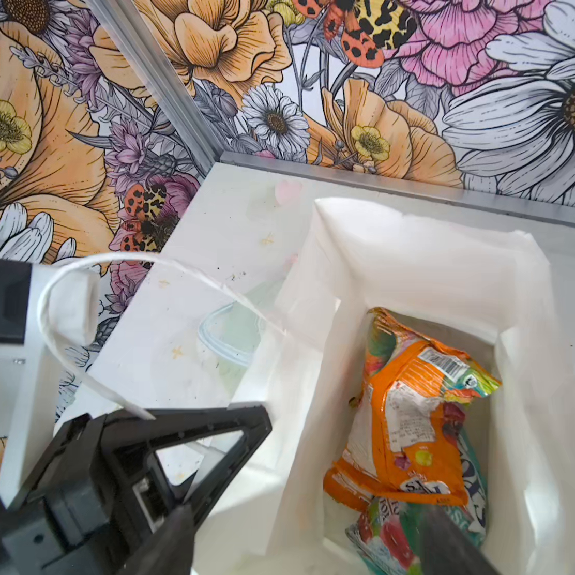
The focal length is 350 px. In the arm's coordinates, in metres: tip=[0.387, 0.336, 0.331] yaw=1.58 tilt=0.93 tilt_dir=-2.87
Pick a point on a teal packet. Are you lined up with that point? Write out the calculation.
Teal packet: pixel (396, 547)
Where the gripper would land if it went straight down: (394, 505)
Error right in the image ≈ -0.002 m
Error up in the image ≈ -0.031 m
Image right, in the arm's axes = (cos(yaw), sin(yaw)) = (cos(1.58), sin(1.58)) = (-0.009, 1.000)
Image up, in the arm's axes = (-sin(yaw), cos(yaw)) = (-1.000, -0.009)
Move = error right · image right + error up · image up = -0.002 · (-0.009, 1.000) + (-0.031) · (-1.000, -0.009) = (0.031, -0.002) m
New position = tip + move = (0.387, 0.336) + (0.031, -0.002) = (0.418, 0.334) m
Distance to move = √(0.031² + (-0.002)²) = 0.031 m
Lined up (within 0.02 m)? 0.031 ≥ 0.02, so no
